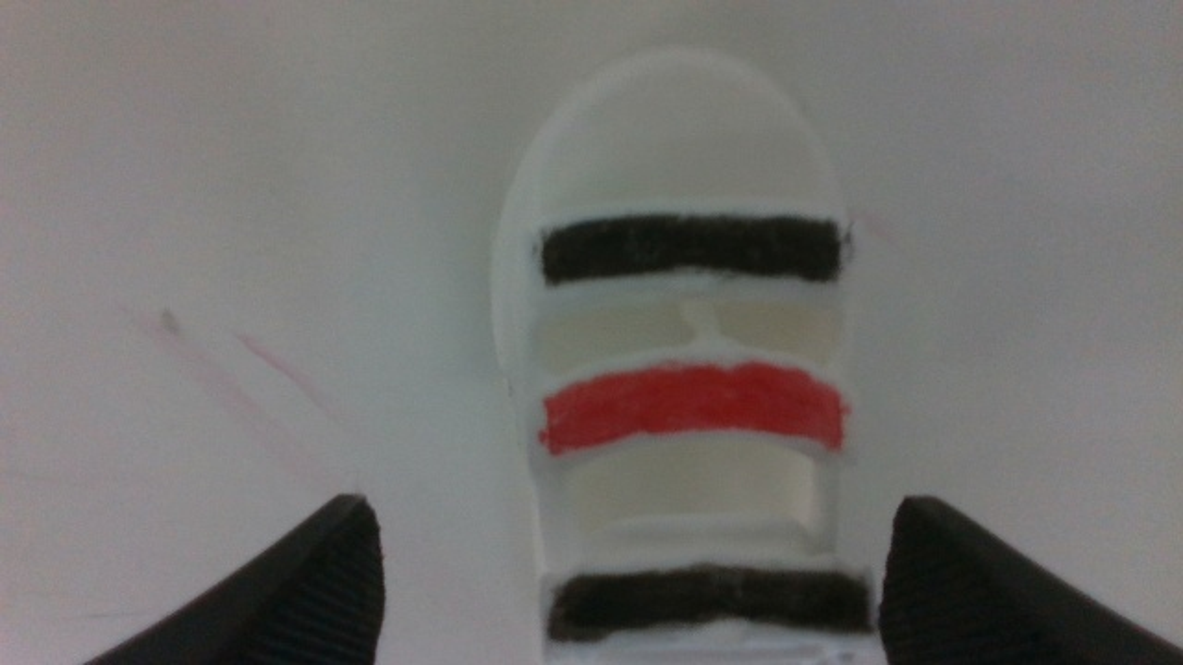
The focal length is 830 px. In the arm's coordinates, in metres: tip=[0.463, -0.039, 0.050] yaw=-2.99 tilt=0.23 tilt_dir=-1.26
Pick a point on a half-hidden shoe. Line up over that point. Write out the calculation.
Half-hidden shoe: at (675, 351)
Going straight down, the gripper lands at: (637, 539)
Offset right in the picture ~ 0.005 m
Offset up in the picture ~ 0.028 m
Picture right, in the arm's axes = (cos(yaw), sin(yaw)) = (cos(-2.99), sin(-2.99)) = (-0.989, -0.151)
Picture up, in the arm's axes = (-sin(yaw), cos(yaw)) = (0.151, -0.989)
Move = offset right * picture right + offset up * picture up = 0.005 * (-0.989, -0.151) + 0.028 * (0.151, -0.989) = (-0.001, -0.028) m
Target = tip + move = (0.463, -0.039) + (-0.001, -0.028) = (0.462, -0.067) m
Length of the move = sqrt((-0.001)**2 + (-0.028)**2) = 0.028 m
Already lined up (within 0.02 m)? 0.028 >= 0.02, so no
